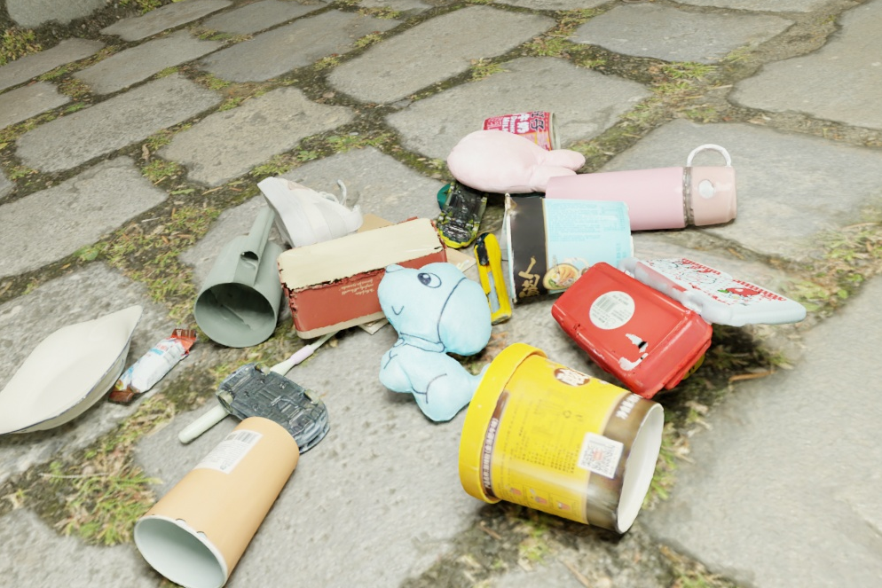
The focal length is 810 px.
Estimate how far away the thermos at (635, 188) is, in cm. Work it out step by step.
Opposite edges: (545, 195), (731, 158)
True size parallel to the image plane ≈ 20.4 cm
Size in pixels = sqrt((731 - 545)^2 + (195 - 158)^2) = 190 px
Depth = focal length * true size / size in pixels = 810 * 20.4 / 190 = 87.0 cm
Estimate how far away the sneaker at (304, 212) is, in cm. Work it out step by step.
Opposite edges: (257, 184), (362, 224)
True size parallel to the image plane ≈ 13.2 cm
Size in pixels = sqrt((362 - 257)^2 + (224 - 184)^2) = 112 px
Depth = focal length * true size / size in pixels = 810 * 13.2 / 112 = 95.5 cm
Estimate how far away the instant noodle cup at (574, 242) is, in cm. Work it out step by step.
Opposite edges: (500, 246), (633, 246)
True size parallel to the image plane ≈ 13.1 cm
Size in pixels = 633 - 500 = 133 px
Depth = focal length * true size / size in pixels = 810 * 13.1 / 133 = 79.8 cm
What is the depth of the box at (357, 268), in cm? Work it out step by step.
Opposite edges: (286, 297), (445, 251)
True size parallel to the image plane ≈ 17.0 cm
Size in pixels = sqrt((445 - 286)^2 + (297 - 251)^2) = 166 px
Depth = focal length * true size / size in pixels = 810 * 17.0 / 166 = 83.0 cm
